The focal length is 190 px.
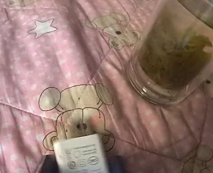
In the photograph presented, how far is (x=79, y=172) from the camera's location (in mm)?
100

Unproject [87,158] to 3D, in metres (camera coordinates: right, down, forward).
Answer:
(-0.011, 0.043, 0.106)

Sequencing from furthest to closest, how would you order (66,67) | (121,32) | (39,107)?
(121,32), (66,67), (39,107)

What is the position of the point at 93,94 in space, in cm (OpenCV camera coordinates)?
(-1.1, 0.7, 15.3)

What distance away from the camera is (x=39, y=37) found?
0.174m

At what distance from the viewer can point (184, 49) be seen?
134 mm

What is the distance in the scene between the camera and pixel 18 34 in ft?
0.560

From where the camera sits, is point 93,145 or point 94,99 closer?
point 93,145

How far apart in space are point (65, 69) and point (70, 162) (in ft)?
0.277

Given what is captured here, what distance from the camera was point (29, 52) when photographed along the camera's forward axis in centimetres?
16.1

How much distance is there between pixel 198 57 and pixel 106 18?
0.125 meters

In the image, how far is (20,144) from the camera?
115 millimetres

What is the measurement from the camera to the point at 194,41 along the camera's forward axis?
12.5 centimetres

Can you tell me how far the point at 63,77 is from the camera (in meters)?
0.155

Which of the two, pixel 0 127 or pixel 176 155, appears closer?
pixel 0 127

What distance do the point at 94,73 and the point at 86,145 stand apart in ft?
0.238

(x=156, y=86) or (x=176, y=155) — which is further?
(x=156, y=86)

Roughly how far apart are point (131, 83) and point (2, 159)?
12.5cm

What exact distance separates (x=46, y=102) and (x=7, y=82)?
0.124 ft

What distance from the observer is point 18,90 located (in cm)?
13.7

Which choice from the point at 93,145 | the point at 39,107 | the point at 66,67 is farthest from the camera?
the point at 66,67

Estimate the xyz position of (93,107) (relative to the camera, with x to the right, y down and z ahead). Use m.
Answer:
(-0.010, 0.016, 0.147)

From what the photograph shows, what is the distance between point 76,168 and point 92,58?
0.104 metres
